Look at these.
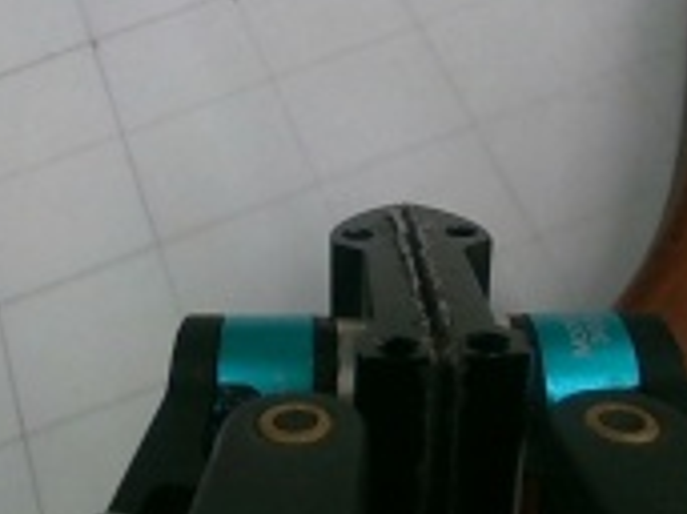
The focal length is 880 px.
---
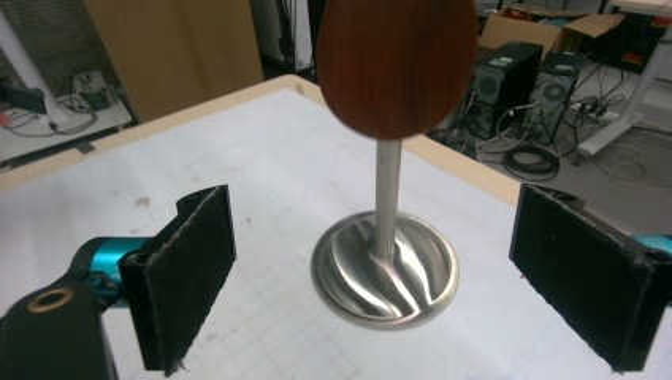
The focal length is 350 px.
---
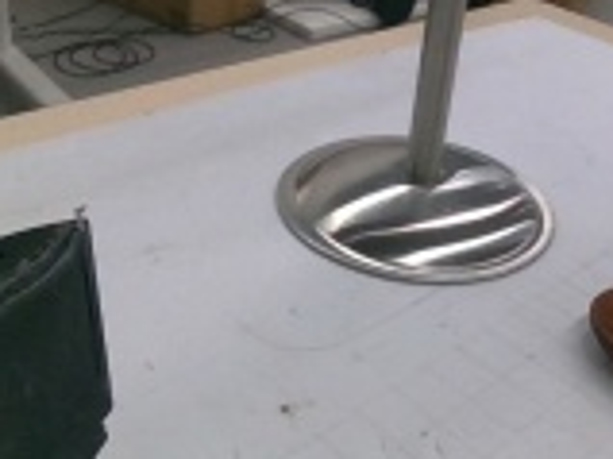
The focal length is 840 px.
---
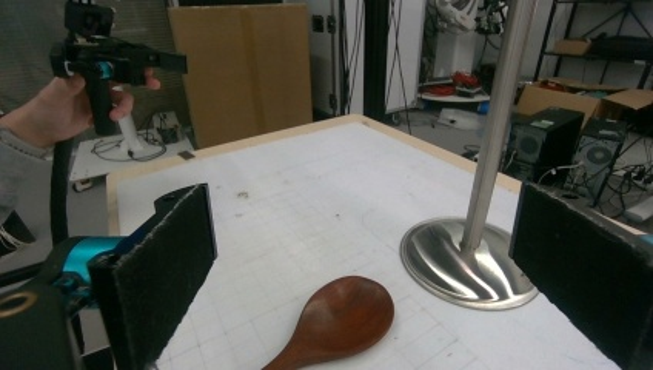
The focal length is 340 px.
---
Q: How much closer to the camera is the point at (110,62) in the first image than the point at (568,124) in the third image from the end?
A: 159.9 cm
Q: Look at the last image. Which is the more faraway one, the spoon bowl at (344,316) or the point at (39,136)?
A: the point at (39,136)
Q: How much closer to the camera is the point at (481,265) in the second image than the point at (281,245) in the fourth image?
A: 6.4 cm
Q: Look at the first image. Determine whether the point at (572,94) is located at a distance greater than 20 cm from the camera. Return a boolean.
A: false
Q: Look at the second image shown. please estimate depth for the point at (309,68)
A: about 219.8 cm
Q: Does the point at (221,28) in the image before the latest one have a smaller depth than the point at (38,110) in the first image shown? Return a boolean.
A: false
